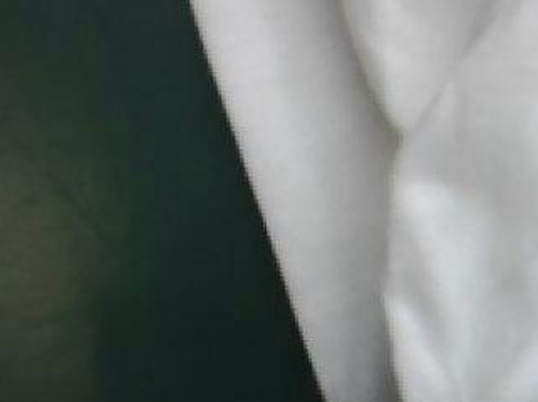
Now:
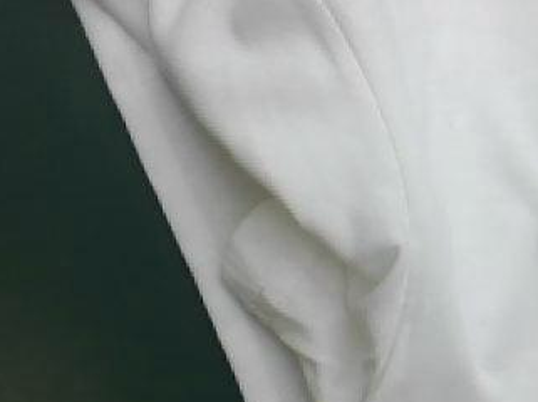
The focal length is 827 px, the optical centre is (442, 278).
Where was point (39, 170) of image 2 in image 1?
out of view
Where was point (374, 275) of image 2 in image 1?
out of view
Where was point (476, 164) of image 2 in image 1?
out of view
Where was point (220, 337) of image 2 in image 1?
out of view
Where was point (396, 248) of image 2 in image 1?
out of view
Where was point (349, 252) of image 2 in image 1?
out of view
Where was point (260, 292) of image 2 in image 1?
out of view
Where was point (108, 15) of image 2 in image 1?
out of view
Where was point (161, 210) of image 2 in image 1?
out of view
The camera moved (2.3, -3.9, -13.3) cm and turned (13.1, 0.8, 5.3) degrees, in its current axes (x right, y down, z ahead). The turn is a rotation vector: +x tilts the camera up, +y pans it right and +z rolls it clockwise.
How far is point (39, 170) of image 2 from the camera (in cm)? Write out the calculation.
In image 1: out of view, so can't triangulate
Estimated depth ≈ 24.4 cm
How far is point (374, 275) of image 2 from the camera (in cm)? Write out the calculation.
In image 1: out of view, so can't triangulate
Estimated depth ≈ 22.5 cm
